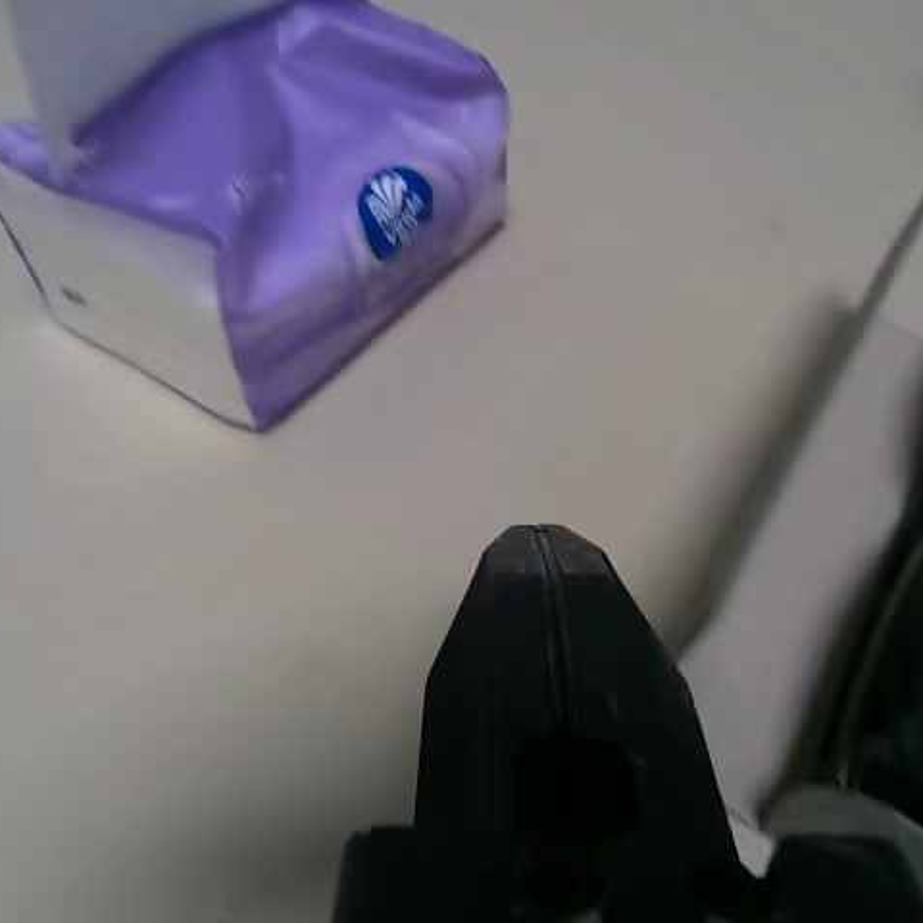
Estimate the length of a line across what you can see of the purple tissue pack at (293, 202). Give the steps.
Actual size ≈ 14.0 cm
Opposite edges: (51, 307), (507, 111)
Size in pixels = √((507 − 51)² + (307 − 111)²) = 496 px
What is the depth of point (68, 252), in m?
0.187
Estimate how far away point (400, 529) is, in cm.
17.4
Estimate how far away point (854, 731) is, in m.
0.115
